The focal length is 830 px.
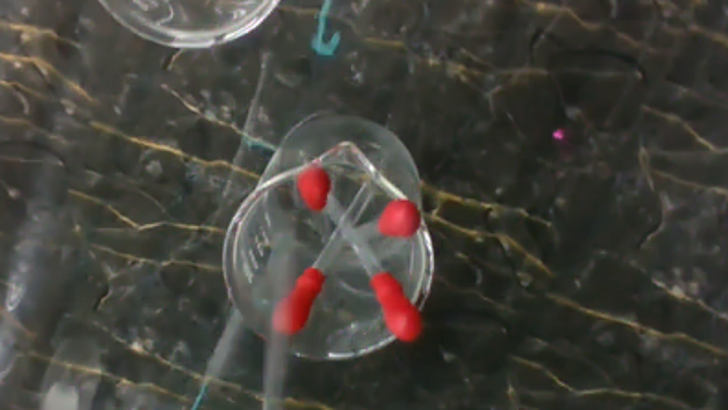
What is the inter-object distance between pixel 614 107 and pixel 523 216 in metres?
0.067

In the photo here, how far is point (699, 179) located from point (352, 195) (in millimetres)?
180

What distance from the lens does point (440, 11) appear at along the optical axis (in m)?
0.401

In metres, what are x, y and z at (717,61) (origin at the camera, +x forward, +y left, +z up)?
(0.404, -0.161, 0.065)

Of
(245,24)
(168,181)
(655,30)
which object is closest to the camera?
(245,24)

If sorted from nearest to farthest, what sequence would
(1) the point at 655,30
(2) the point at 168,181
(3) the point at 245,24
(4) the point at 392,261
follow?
1. (3) the point at 245,24
2. (4) the point at 392,261
3. (1) the point at 655,30
4. (2) the point at 168,181

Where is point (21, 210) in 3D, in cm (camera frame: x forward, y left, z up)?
(44.0, 18.7, -0.3)

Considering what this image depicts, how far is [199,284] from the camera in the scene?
0.450m

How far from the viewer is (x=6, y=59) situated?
41.4 cm

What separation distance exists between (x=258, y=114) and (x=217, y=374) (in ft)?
0.506

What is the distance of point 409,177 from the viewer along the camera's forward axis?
1.349 feet

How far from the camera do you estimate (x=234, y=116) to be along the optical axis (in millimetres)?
420

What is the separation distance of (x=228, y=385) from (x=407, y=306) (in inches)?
7.30

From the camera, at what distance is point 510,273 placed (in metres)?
0.440

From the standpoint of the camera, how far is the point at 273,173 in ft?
1.387

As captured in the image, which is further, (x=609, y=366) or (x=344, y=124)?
(x=609, y=366)

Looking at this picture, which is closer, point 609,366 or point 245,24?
point 245,24

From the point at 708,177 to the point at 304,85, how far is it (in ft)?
0.657

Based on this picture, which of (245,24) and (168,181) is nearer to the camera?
(245,24)

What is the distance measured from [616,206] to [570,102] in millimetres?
59

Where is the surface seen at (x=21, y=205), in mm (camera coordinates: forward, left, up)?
(439, 187, 0)

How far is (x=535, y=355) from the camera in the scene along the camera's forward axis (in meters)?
0.455

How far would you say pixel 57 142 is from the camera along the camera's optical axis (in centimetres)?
42.7
